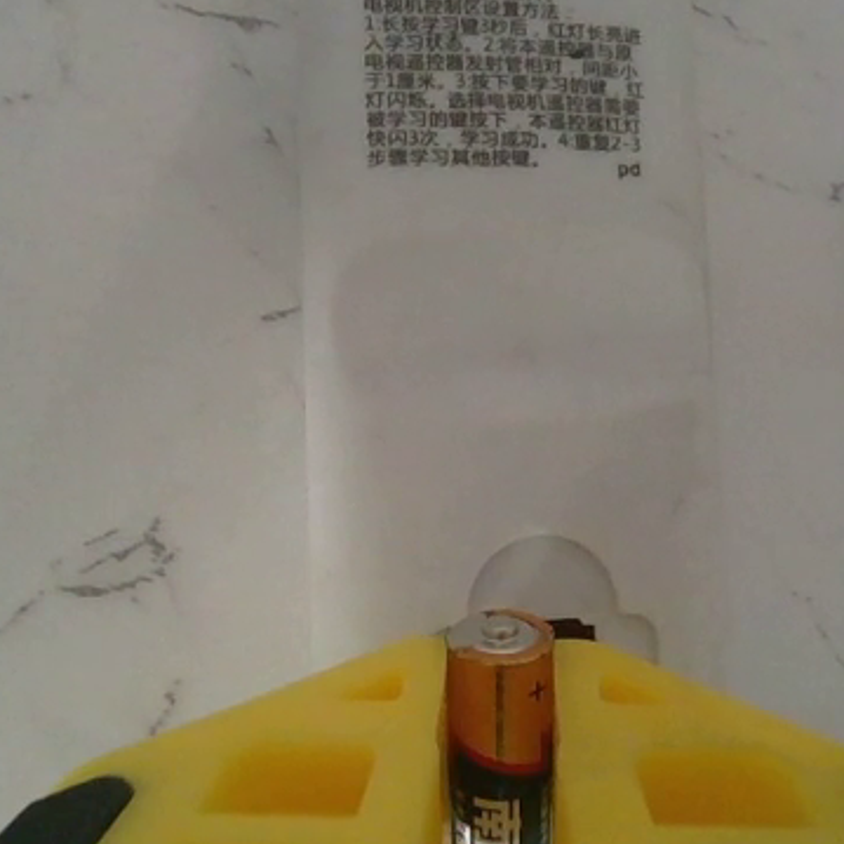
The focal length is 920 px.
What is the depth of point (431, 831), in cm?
6.9
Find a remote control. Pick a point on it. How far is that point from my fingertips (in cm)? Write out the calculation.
Where the fingertips would meet: at (502, 692), depth ≈ 9.5 cm
Remote control: at (501, 198), depth ≈ 10.3 cm
Forward = object depth - fingertip depth = 10.3 - 9.5 = 0.8 cm
Right of the fingertips ≈ 0.0 cm
Down from the fingertips ≈ -5.3 cm
Straight-line distance = √(forward² + right² + down²) = √(0.8² + 0.0² + (-5.3)²) = 5.4 cm
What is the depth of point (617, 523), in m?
0.101
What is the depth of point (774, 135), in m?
0.132
